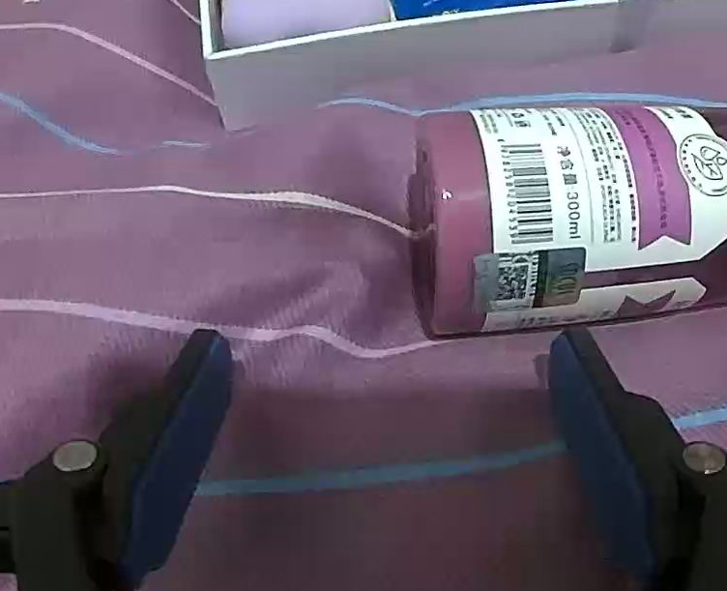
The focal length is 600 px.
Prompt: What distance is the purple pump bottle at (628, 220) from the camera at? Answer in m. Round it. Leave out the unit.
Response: 0.12

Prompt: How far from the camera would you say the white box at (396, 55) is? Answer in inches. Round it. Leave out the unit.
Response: 8

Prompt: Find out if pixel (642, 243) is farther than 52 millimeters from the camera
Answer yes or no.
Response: Yes.

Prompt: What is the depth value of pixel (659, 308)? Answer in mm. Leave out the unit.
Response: 134

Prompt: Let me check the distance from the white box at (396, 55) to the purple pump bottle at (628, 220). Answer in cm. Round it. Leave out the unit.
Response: 11

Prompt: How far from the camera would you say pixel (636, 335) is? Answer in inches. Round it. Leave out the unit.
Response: 5

